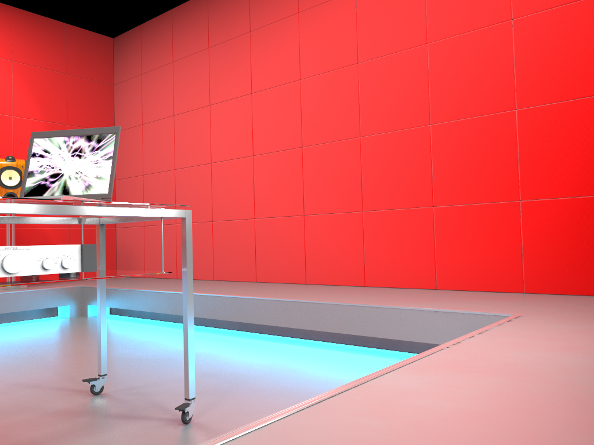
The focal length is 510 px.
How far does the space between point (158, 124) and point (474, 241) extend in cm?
320

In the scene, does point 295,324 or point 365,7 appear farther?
point 365,7

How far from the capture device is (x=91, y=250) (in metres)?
1.42

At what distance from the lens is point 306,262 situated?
3722mm

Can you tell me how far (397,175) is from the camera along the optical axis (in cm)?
327

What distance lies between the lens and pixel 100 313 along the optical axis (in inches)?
77.3

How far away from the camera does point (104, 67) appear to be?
17.4 ft

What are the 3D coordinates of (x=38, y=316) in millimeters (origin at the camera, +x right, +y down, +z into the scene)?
(-2068, 750, 4117)

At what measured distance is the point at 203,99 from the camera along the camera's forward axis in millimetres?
4463

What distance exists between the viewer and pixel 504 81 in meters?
2.85

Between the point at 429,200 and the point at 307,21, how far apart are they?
1.64 metres

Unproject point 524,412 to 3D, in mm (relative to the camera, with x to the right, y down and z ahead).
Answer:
(403, 337, 910)

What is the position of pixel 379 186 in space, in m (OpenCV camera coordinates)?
(0.53, -0.24, 3.35)

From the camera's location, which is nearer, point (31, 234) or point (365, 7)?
point (365, 7)

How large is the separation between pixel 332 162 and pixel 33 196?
2.19 metres

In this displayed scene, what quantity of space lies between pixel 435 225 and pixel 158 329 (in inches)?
75.3

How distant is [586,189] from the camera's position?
2.59 metres

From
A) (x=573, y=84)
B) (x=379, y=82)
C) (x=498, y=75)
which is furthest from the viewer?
(x=379, y=82)

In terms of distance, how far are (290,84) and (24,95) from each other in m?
2.58

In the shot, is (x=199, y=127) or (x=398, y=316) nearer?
(x=398, y=316)

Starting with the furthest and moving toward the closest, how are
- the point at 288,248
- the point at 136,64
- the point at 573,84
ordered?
the point at 136,64 → the point at 288,248 → the point at 573,84

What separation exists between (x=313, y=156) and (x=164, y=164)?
1762 mm

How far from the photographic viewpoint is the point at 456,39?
3.03 m
